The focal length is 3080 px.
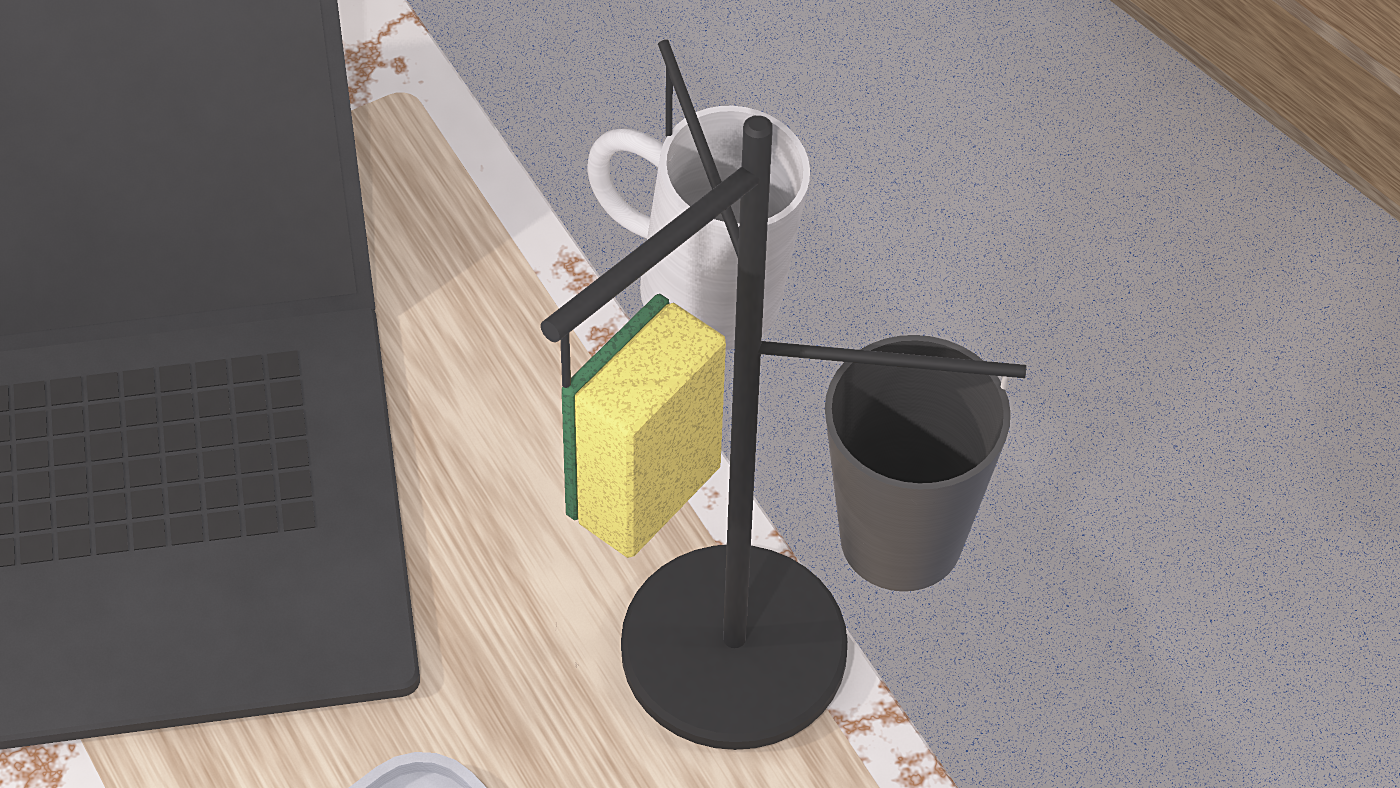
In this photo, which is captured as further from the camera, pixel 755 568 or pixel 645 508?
pixel 755 568

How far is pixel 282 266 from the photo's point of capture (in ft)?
5.357

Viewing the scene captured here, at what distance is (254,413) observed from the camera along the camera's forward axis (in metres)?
1.612

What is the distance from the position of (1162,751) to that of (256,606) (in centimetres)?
96.2

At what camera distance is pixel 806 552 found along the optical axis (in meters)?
2.399

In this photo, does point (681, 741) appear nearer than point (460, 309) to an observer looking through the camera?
Yes

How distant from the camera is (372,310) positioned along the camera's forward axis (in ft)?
5.415

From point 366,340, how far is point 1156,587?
3.062ft

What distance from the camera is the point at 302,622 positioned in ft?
5.057

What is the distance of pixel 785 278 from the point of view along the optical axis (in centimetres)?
140.5

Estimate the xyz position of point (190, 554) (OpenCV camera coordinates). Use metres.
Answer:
(-0.259, 0.081, 1.563)

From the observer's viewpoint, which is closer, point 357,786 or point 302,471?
point 357,786

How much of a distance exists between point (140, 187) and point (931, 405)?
47.5 cm

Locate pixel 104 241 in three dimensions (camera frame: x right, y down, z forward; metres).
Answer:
(-0.312, -0.080, 1.612)

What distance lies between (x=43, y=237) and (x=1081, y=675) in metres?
1.013

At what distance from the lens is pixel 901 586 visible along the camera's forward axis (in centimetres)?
137.7

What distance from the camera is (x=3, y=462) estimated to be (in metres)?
1.591

